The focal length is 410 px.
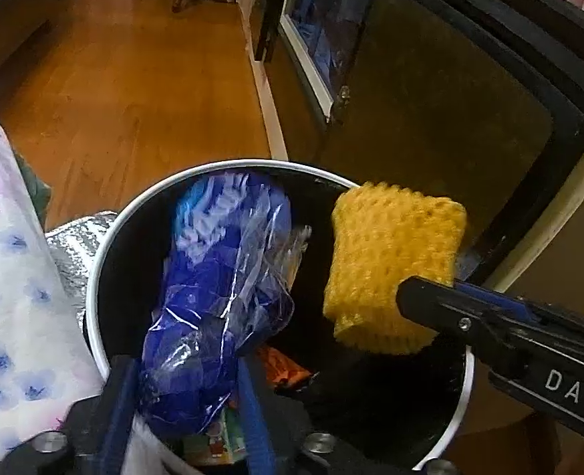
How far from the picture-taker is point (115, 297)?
0.181 metres

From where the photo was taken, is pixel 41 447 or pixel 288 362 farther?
pixel 288 362

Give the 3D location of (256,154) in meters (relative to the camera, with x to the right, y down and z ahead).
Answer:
(-0.088, -0.215, 1.065)

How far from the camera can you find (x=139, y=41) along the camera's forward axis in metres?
1.422

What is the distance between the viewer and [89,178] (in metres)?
0.837

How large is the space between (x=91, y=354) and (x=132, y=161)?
33.88 inches

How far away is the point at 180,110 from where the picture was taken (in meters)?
1.123

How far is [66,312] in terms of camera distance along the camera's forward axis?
14.2 centimetres

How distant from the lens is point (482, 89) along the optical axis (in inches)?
11.64

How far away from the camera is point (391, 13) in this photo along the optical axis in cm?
41.7

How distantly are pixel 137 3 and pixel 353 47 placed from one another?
1.780m

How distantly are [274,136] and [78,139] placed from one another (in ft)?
1.637

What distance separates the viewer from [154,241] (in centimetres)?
22.3

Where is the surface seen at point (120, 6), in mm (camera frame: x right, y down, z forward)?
(-771, -1175, 1700)

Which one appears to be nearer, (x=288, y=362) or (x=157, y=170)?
(x=288, y=362)

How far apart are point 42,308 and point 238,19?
2.057 m

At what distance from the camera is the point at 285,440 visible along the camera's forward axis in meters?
0.080

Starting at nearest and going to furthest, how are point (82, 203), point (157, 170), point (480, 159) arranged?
1. point (480, 159)
2. point (82, 203)
3. point (157, 170)

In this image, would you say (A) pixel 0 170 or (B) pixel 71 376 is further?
(A) pixel 0 170

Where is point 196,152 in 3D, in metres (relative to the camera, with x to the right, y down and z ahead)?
(-0.234, -0.213, 1.001)

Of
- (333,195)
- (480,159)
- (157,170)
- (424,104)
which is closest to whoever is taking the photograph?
(333,195)

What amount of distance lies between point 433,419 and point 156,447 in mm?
135

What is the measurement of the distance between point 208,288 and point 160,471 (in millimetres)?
64
